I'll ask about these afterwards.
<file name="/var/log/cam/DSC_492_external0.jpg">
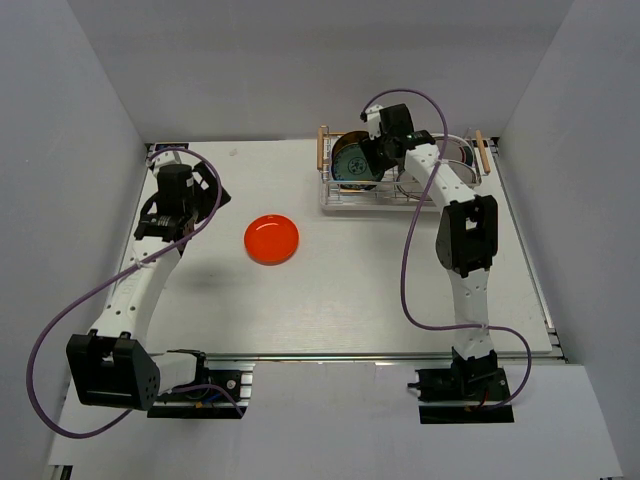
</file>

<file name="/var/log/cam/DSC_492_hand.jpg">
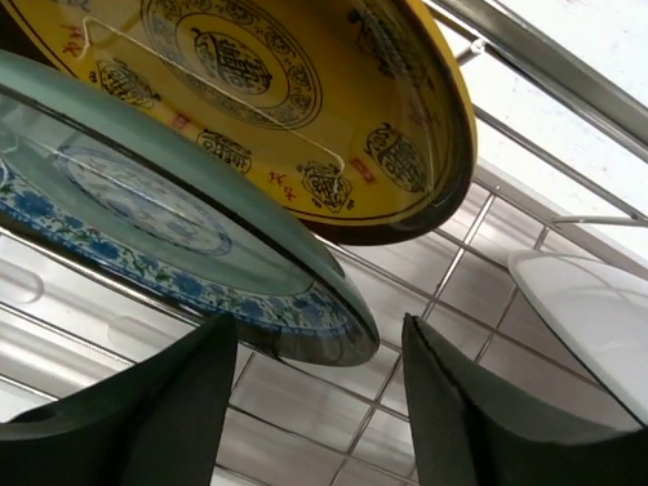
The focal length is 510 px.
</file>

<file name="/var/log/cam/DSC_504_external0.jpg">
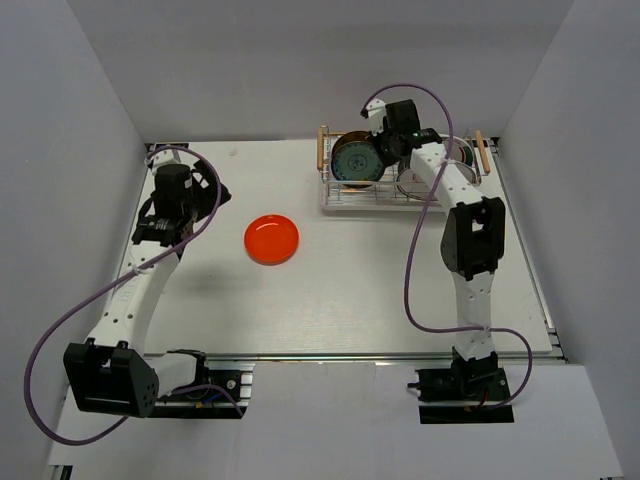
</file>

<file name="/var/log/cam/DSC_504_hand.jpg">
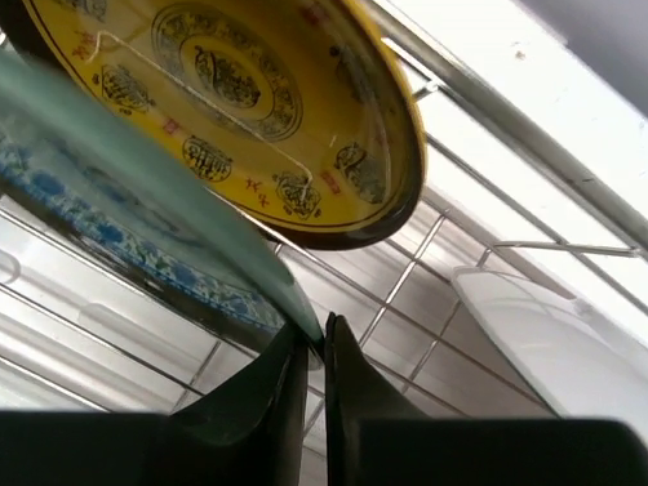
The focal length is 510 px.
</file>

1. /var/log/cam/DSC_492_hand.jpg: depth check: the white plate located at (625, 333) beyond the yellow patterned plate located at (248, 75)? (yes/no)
No
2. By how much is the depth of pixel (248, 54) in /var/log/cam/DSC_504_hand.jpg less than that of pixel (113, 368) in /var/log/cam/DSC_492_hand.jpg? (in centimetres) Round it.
8 cm
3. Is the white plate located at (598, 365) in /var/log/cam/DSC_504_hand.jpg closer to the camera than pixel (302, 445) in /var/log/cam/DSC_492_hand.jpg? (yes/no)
Yes
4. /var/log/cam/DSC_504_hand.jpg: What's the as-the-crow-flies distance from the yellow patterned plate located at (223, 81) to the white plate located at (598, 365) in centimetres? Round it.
Roughly 14 cm
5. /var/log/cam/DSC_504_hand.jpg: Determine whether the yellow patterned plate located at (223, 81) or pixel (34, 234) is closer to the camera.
The yellow patterned plate located at (223, 81)
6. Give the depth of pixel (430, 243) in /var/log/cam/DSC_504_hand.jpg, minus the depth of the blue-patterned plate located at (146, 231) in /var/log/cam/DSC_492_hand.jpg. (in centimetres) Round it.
11 cm
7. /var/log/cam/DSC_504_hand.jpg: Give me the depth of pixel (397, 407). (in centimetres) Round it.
Roughly 8 cm
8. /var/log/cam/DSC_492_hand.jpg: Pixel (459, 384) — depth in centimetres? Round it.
Roughly 9 cm
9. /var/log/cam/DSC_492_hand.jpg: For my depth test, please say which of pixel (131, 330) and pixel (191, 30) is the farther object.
Pixel (131, 330)
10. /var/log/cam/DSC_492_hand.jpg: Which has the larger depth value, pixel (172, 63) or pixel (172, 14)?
Pixel (172, 63)
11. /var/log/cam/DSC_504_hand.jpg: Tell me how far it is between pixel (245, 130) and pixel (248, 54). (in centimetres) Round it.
Roughly 4 cm
